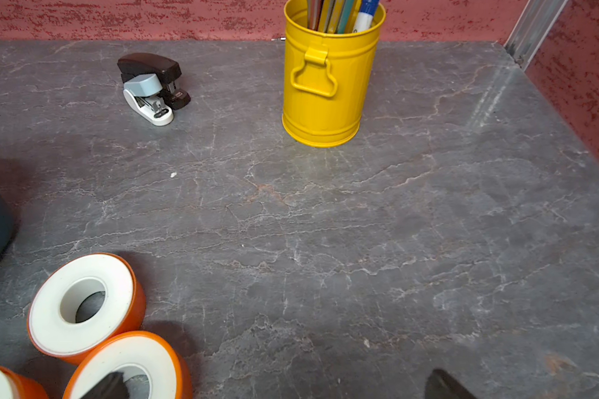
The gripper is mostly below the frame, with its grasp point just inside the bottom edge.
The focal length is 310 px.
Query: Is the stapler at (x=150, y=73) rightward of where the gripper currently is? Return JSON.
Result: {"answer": false}
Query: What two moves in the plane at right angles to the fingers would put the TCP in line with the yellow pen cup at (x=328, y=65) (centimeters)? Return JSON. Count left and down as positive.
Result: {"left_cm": -4.7, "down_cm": -7.5}
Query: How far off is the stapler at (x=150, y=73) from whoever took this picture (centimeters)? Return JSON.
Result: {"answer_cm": 36.4}
